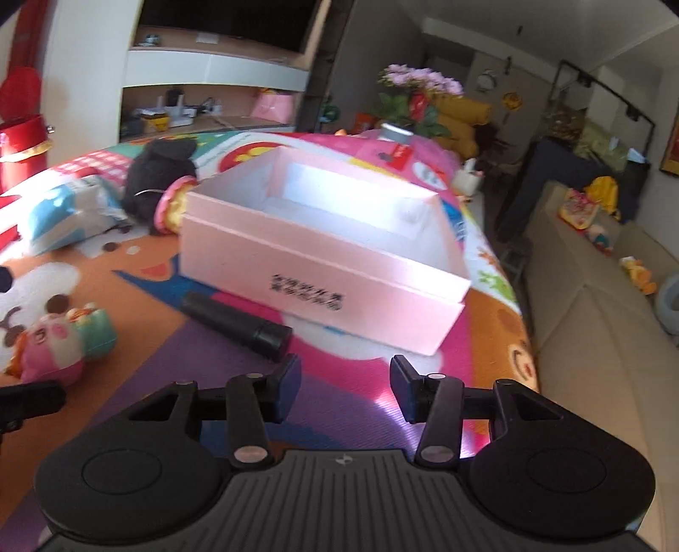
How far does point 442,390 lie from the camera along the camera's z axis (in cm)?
8.6

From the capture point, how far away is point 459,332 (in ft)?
0.839

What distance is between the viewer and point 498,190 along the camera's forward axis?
386.0 centimetres

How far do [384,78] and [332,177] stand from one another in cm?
125.6

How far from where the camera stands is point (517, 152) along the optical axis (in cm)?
362.8

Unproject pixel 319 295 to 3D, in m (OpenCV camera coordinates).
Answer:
(-0.016, 0.006, 0.207)

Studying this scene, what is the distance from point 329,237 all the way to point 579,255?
1.384 m

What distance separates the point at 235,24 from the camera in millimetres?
1436

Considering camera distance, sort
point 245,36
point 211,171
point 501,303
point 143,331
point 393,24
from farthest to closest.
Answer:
1. point 393,24
2. point 245,36
3. point 211,171
4. point 501,303
5. point 143,331

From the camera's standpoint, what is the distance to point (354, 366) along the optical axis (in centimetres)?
19.8

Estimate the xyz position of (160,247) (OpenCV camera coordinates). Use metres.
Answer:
(-0.157, -0.033, 0.237)

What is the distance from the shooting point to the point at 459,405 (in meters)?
0.076

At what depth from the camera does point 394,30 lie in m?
3.323

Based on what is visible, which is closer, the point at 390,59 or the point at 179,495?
the point at 179,495

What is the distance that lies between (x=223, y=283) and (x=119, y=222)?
0.141 m

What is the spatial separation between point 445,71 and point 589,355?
19.511ft

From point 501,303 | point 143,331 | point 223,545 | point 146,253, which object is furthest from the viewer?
point 501,303

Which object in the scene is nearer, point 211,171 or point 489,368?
point 489,368

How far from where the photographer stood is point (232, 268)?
20.6 cm

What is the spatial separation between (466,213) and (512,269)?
134.2 centimetres

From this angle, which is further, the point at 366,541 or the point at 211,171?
the point at 211,171

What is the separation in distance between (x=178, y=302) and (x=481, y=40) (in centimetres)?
591.9

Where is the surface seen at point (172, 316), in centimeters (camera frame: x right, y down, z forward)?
(-11.2, 2.0, 18.5)
